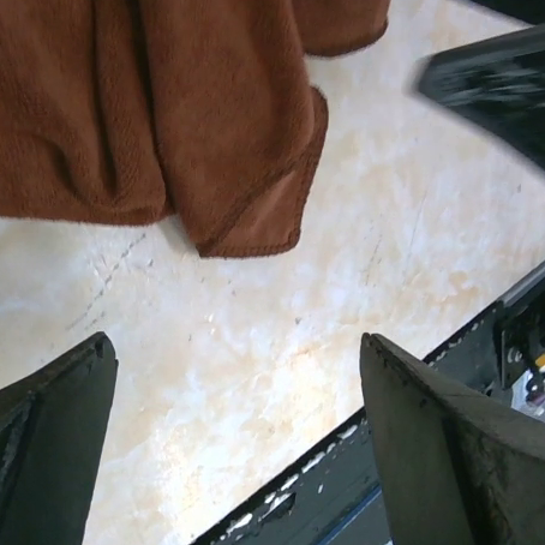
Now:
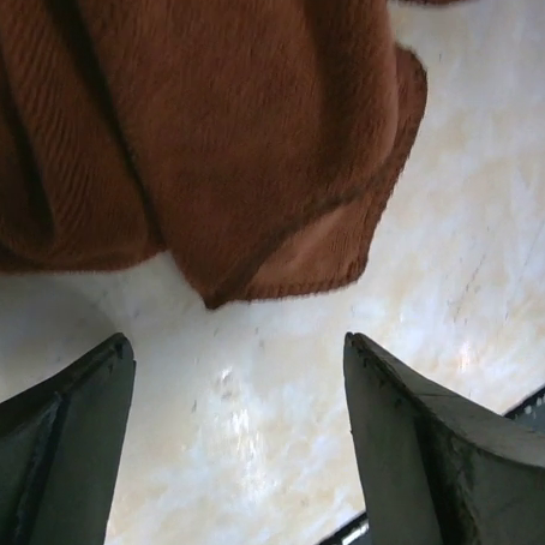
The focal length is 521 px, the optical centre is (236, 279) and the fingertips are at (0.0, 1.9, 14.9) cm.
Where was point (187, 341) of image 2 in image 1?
[184, 285]
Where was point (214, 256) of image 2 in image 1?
[206, 214]
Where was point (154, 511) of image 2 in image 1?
[164, 426]
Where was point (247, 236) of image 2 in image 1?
[227, 200]
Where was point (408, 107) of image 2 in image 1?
[318, 121]
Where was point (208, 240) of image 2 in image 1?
[202, 203]
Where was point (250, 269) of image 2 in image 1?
[226, 229]
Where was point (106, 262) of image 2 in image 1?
[140, 216]
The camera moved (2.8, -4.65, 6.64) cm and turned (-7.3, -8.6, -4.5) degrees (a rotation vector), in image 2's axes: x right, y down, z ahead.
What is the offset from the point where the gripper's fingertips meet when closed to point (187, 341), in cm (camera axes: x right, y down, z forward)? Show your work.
Match in image 1: (184, 285)
Lens distortion: small
With the camera's turn undone = (184, 285) rotated by (7.3, 8.6, 4.5) degrees = (265, 217)
Disparity in y = 217 - 341 = -124 px
Pixels from centre = 217 - 279 = -62 px
Depth = (focal length * move down - pixels from centre * move ahead) / disparity = (521 * (-4.65) - (-62) * 6.64) / (-124) = (-2422.65 - (-411.68)) / (-124) = -2010.97 / (-124) = 16.2 cm
Right of the camera = (x - centre x) * depth / focal length = (187 - 236) * 16.2 / 521 = -1.5 cm
Down from the camera = (y - centre y) * depth / focal length = (341 - 279) * 16.2 / 521 = 1.9 cm
Offset = (right, down, depth) - fingertips = (-1.5, 1.9, 16.2) - (0.0, 1.9, 14.9) = (-1.5, 0.0, 1.3) cm
If I closed now, would that point be between the fingertips? maybe
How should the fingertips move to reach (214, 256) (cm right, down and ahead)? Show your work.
Match in image 1: (206, 214)
Lens distortion: small
With the camera's turn undone = (206, 214) rotated by (7.3, 8.6, 4.5) degrees = (293, 146)
Disparity in y = 146 - 256 = -110 px
Pixels from centre = 146 - 279 = -133 px
Depth = (focal length * move down - pixels from centre * move ahead) / disparity = (521 * (-4.65) - (-133) * 6.64) / (-110) = (-2422.65 - (-883.12)) / (-110) = -1539.53 / (-110) = 14.0 cm
Right of the camera = (x - centre x) * depth / focal length = (214 - 236) * 14.0 / 521 = -0.6 cm
Down from the camera = (y - centre y) * depth / focal length = (256 - 279) * 14.0 / 521 = -0.6 cm
Offset = (right, down, depth) - fingertips = (-0.6, -0.6, 14.0) - (0.0, 1.9, 14.9) = (-0.6, -2.5, -0.9) cm
If I closed now, would that point be between the fingertips? no
